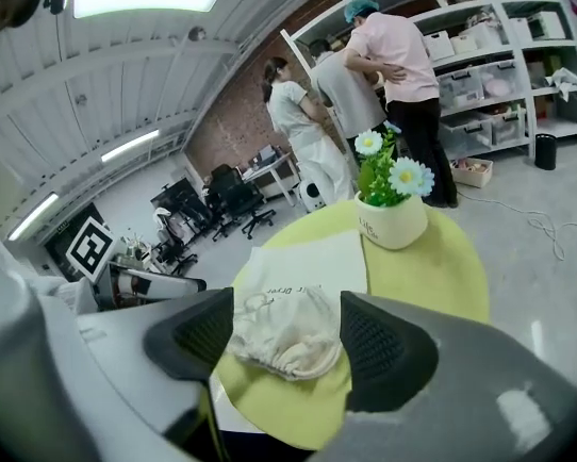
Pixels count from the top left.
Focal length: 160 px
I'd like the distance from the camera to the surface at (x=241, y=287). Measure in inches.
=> Somewhere near 14.3 in.
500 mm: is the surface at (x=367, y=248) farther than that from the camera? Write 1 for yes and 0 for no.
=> 0
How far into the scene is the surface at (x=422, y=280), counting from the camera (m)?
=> Around 0.177 m.
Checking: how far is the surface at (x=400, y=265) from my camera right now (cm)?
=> It's roughly 21.3 cm from the lens.
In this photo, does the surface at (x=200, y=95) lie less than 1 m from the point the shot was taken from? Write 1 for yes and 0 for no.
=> 0
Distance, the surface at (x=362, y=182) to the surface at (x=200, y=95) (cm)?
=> Roughly 413.9 cm in a straight line.
